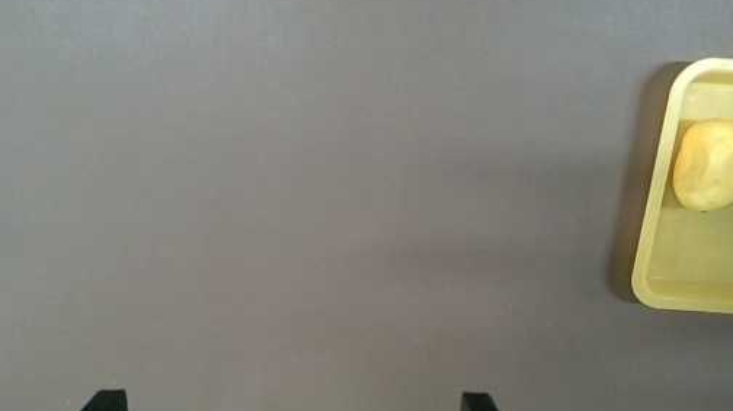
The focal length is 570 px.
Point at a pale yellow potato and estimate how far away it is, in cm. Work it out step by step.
Pixel: (714, 153)
Edges: (699, 210), (725, 119)
Size in the image = sqrt((725 - 699)^2 + (210 - 119)^2) = 95 px
Physical size ≈ 9.1 cm
Depth = focal length * physical size / size in the image = 570 * 9.1 / 95 = 54.6 cm
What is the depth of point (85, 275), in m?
0.656
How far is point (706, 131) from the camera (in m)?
0.546
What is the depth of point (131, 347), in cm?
67.6
